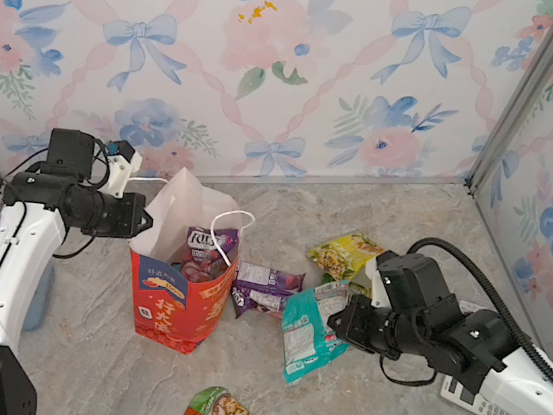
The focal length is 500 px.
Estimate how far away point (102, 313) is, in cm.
100.4
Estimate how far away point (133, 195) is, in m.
0.737
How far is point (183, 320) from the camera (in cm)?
87.7
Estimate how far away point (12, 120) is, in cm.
113.7
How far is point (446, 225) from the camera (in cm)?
115.3
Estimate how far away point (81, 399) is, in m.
0.891
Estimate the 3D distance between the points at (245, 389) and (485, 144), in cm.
81.5
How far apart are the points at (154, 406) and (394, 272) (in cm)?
49.5
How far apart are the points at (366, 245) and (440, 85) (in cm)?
37.3
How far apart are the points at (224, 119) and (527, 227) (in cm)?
69.6
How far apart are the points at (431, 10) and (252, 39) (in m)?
0.340
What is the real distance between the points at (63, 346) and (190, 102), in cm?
57.5
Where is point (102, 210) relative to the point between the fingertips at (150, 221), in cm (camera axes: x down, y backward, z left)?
-1.2, 13.0, 5.3
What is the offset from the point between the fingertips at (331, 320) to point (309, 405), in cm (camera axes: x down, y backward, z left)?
16.6, -9.0, 1.7
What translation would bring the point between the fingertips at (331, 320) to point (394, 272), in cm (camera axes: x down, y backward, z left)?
-9.1, 19.2, -2.8
